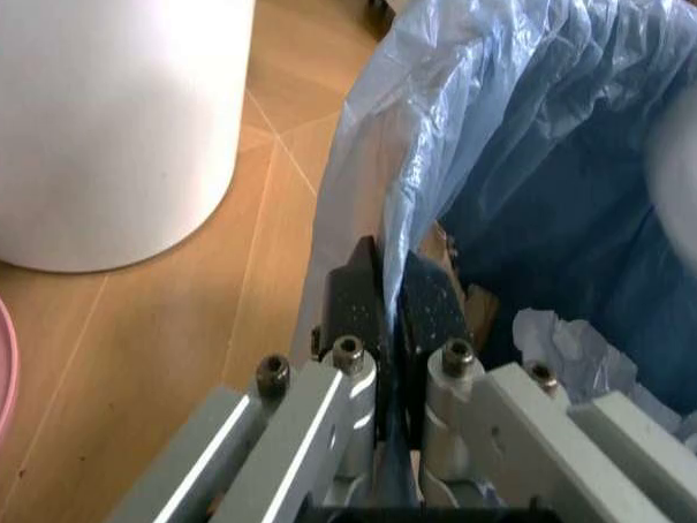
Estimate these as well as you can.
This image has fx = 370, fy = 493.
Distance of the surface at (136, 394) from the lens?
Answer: 34.8 centimeters
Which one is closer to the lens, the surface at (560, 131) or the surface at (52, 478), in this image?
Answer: the surface at (560, 131)
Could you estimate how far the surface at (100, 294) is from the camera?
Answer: 37.5 centimeters
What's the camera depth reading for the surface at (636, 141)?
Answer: 18.3 centimeters
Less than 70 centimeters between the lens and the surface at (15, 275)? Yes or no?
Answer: yes
